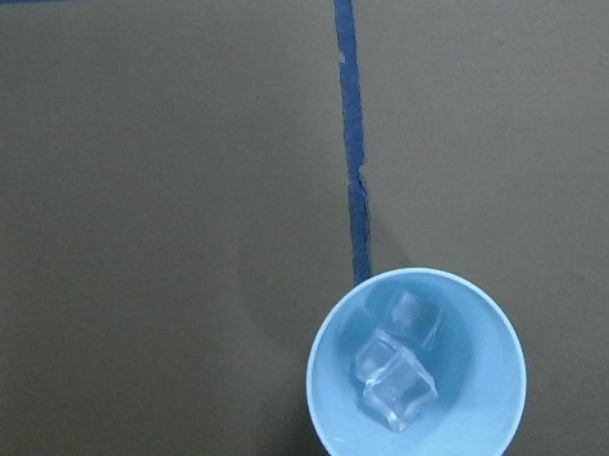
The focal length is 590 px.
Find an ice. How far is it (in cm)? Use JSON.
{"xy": [412, 320], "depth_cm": 28.4}
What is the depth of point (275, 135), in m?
0.298
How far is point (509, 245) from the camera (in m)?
0.297
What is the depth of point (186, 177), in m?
0.293
